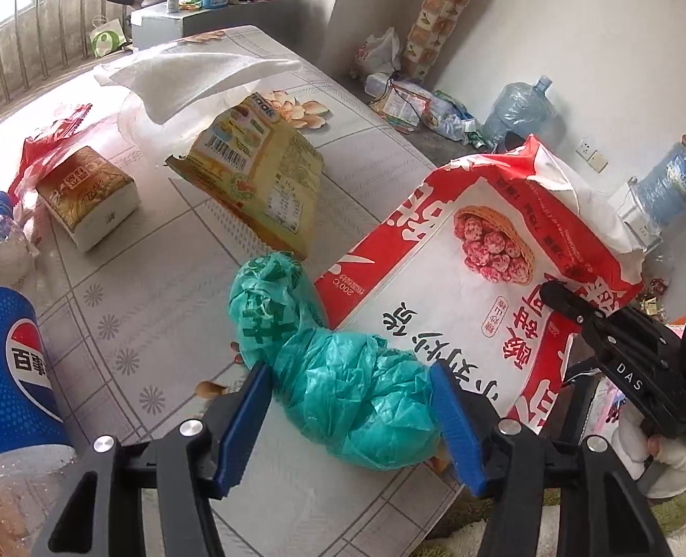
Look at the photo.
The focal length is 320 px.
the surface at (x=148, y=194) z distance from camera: 7 in
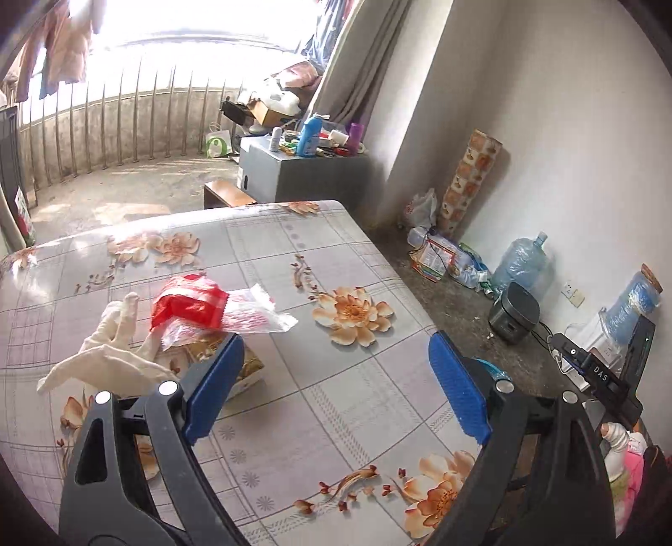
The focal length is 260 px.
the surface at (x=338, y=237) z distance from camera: 18 in
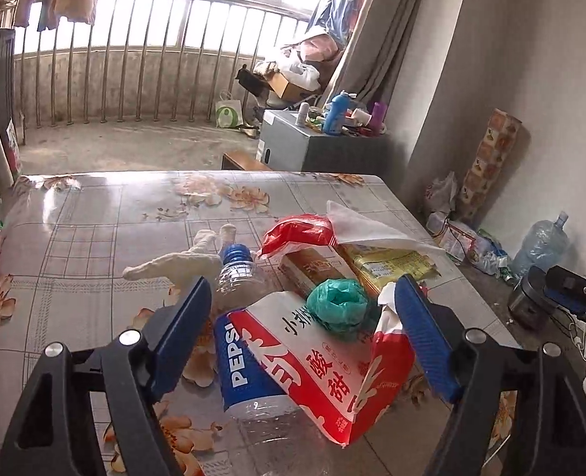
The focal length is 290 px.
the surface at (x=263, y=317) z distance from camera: 8 in
